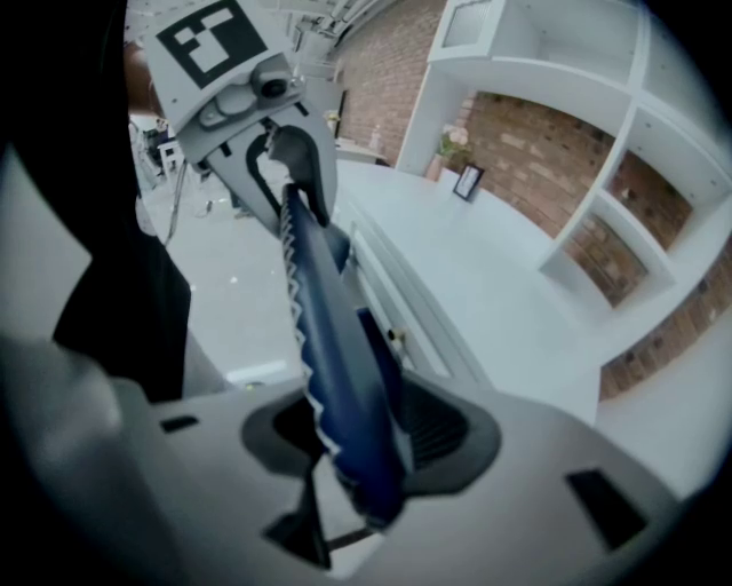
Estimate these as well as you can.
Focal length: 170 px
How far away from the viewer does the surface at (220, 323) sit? 30.2 inches
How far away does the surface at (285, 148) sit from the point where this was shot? 5.2 inches
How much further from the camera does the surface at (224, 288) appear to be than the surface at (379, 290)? 23.0 inches
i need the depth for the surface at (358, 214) 13.4 inches
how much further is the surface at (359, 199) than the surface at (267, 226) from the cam 8.9 inches
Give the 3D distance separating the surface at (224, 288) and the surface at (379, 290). 44.0 inches
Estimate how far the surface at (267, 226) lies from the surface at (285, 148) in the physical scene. 3.5 inches
